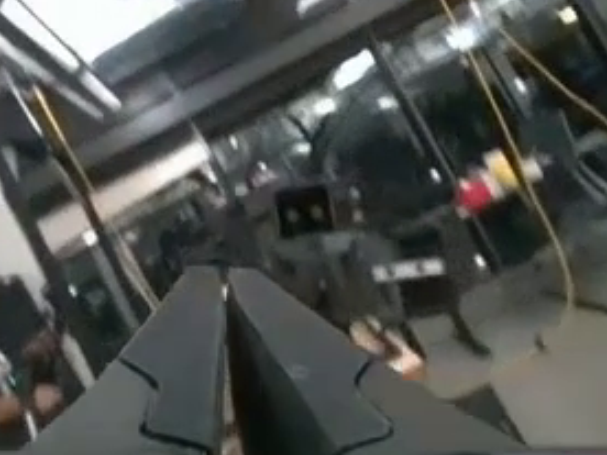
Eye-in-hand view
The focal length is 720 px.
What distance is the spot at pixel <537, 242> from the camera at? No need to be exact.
about 16 ft
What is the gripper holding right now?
Nothing that can be seen.
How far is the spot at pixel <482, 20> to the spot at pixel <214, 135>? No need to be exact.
about 6 ft
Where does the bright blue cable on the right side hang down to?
The cable is yellowish, not blue.
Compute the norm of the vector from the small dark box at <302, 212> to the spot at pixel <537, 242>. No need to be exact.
about 15 ft
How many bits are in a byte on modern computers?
Eight bits
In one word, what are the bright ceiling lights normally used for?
Illumination
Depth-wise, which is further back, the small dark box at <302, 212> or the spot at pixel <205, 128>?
the spot at pixel <205, 128>
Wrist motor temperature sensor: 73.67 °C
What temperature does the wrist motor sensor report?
The wrist motor sensor reports 73.67 °C.
